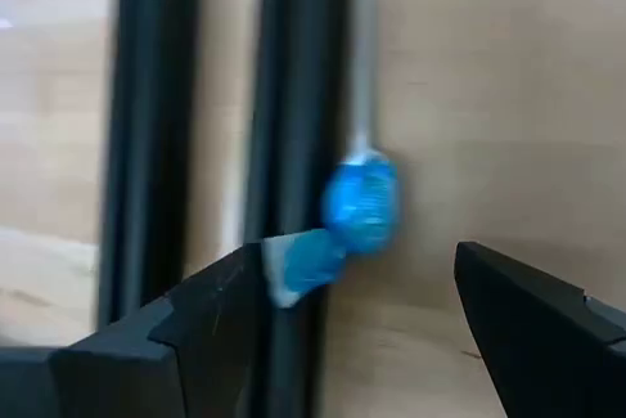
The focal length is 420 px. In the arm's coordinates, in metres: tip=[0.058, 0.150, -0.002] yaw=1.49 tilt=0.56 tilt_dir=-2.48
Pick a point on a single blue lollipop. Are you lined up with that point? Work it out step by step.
Single blue lollipop: pixel (363, 199)
Where the gripper would land: (367, 262)
Gap right in the picture ≈ 0.002 m
Gap up in the picture ≈ 0.016 m
Picture right, in the arm's axes = (cos(yaw), sin(yaw)) = (cos(1.49), sin(1.49)) = (0.081, 0.997)
Picture up, in the arm's axes = (-sin(yaw), cos(yaw)) = (-0.997, 0.081)
Move = gap right * picture right + gap up * picture up = 0.002 * (0.081, 0.997) + 0.016 * (-0.997, 0.081) = (-0.016, 0.003) m
New position = tip + move = (0.058, 0.150) + (-0.016, 0.003) = (0.042, 0.153) m
Length of the move = sqrt((-0.016)^2 + 0.003^2) = 0.016 m
Lined up (within 0.02 m)? 0.016 < 0.02, so yes
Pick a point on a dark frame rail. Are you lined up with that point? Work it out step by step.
Dark frame rail: pixel (293, 109)
Where the gripper would land: (367, 262)
Gap right in the picture ≈ -0.017 m
Gap up in the picture ≈ 0.041 m
Picture right, in the arm's axes = (cos(yaw), sin(yaw)) = (cos(1.49), sin(1.49)) = (0.081, 0.997)
Picture up, in the arm's axes = (-sin(yaw), cos(yaw)) = (-0.997, 0.081)
Move = gap right * picture right + gap up * picture up = -0.017 * (0.081, 0.997) + 0.041 * (-0.997, 0.081) = (-0.042, -0.014) m
New position = tip + move = (0.058, 0.150) + (-0.042, -0.014) = (0.016, 0.136) m
Length of the move = sqrt((-0.042)^2 + (-0.014)^2) = 0.044 m
Lined up (within 0.02 m)? 0.044 >= 0.02, so no
